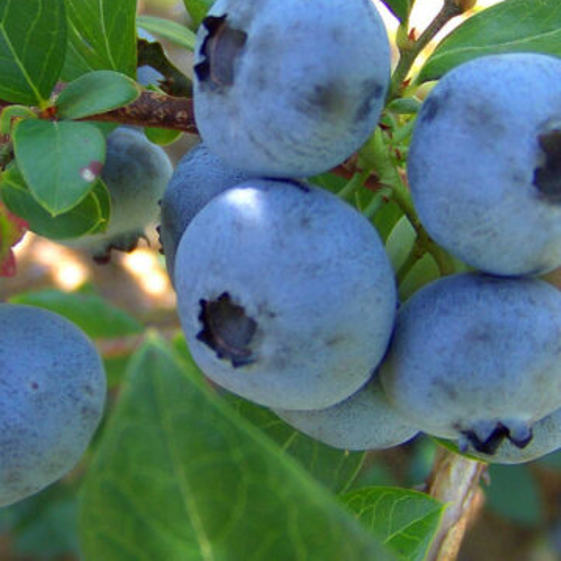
1. Grasp planning: width of the blueberry located at <285, 294>? [inches]
0.6 in
